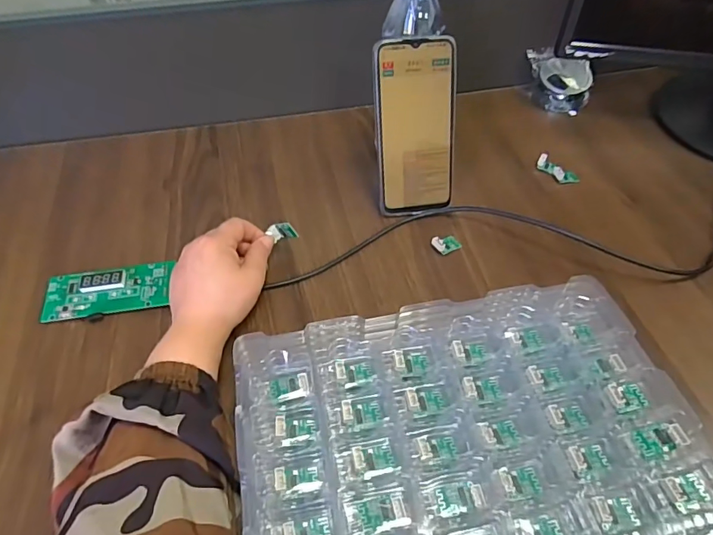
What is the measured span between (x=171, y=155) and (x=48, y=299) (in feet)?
0.702

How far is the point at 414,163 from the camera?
458mm

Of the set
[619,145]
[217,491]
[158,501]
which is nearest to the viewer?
[158,501]

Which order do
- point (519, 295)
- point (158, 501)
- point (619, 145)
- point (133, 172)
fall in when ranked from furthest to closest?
1. point (619, 145)
2. point (133, 172)
3. point (519, 295)
4. point (158, 501)

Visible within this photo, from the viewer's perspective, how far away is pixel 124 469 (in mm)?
265

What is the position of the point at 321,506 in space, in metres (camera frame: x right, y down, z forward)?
(-0.020, 0.142, 0.277)

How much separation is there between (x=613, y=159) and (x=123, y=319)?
21.63 inches

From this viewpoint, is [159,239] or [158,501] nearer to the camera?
[158,501]

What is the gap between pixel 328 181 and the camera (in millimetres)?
516

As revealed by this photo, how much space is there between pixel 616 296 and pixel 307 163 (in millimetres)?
345

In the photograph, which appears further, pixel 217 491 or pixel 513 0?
pixel 513 0

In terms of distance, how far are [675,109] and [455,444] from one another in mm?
585

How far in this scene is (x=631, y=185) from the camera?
51.6cm

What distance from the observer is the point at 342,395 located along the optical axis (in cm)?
31.2

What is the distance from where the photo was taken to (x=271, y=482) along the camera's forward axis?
275 mm

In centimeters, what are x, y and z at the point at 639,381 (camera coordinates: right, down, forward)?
(19.4, 7.8, 31.9)

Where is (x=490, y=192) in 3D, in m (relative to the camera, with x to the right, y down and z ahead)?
(0.147, -0.082, 0.511)

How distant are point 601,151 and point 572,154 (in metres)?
0.042

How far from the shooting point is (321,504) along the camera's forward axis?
27.8 cm

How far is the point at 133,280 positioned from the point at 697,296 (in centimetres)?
50.8

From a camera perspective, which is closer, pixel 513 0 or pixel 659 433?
pixel 659 433

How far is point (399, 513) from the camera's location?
273 mm

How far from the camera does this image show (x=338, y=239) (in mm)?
460
